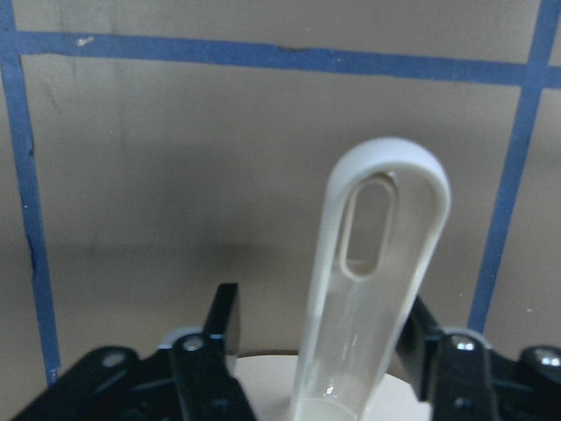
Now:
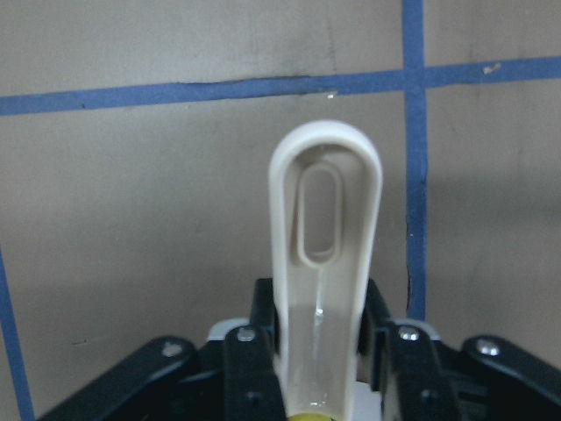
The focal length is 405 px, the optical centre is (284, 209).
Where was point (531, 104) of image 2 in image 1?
[129, 83]
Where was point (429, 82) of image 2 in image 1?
[23, 48]
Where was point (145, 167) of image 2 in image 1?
out of view
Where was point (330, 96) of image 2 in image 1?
out of view
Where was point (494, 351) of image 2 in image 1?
on the gripper
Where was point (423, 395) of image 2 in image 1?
on the gripper
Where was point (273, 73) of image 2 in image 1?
out of view
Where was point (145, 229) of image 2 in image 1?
out of view
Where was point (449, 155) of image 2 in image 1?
[52, 128]
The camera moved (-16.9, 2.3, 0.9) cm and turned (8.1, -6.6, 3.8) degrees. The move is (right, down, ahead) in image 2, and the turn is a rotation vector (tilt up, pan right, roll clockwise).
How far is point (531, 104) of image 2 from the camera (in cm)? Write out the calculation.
Match in image 1: (129, 83)
Lens distortion: small
Without the rotation = (129, 83) rotated by (-8.1, 6.6, -3.8) degrees = (179, 155)
Disparity in x = 179 - 531 = -352 px
Pixels from centre = 179 - 284 = -105 px
Depth = (focal length × move right - pixels from centre × move ahead) / disparity = (405 × (-16.9) - (-105) × 0.9) / (-352) = (-6844.5 - (-94.5)) / (-352) = -6750 / (-352) = 19.2 cm
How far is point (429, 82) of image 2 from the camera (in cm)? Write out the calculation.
Match in image 1: (23, 48)
Lens distortion: small
Without the rotation = (23, 48) rotated by (-8.1, 6.6, -3.8) degrees = (86, 133)
Disparity in x = 86 - 429 = -343 px
Pixels from centre = 86 - 284 = -198 px
Depth = (focal length × move right - pixels from centre × move ahead) / disparity = (405 × (-16.9) - (-198) × 0.9) / (-343) = (-6844.5 - (-178.2)) / (-343) = -6666.3 / (-343) = 19.4 cm
